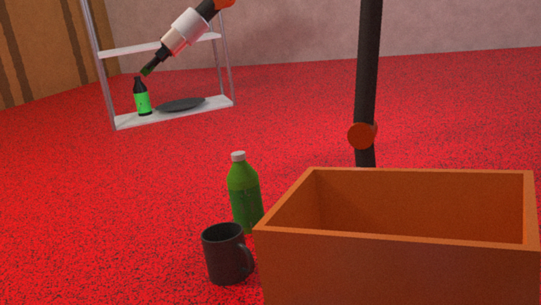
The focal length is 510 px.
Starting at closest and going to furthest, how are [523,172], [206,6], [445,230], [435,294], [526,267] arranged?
[526,267] → [435,294] → [523,172] → [445,230] → [206,6]

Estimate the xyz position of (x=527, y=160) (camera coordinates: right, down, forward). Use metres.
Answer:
(0.616, 0.020, 1.218)

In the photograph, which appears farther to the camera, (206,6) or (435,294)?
(206,6)

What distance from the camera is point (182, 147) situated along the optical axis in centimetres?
175.6

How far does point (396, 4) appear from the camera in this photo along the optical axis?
109.49 inches

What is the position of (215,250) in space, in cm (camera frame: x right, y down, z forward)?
(-9.4, 16.7, 87.2)

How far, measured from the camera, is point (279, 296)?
615 millimetres

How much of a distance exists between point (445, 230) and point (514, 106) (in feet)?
3.679

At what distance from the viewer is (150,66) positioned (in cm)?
116.9

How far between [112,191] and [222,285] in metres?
0.665

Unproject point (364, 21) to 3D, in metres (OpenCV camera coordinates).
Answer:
(0.182, -0.254, 0.985)

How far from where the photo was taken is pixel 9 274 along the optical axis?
3.457ft

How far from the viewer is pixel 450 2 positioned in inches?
104.32

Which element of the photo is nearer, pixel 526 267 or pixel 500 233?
pixel 526 267

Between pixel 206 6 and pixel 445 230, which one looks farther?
pixel 206 6

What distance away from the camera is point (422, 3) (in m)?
2.716

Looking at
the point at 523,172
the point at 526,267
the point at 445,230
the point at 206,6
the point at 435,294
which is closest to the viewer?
the point at 526,267

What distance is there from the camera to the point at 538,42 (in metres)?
2.524

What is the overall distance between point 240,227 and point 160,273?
18.8cm

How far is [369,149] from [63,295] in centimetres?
66.7

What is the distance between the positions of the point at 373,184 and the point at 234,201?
0.402 metres

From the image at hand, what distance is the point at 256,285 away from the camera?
0.881 metres

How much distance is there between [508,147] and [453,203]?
0.733 meters
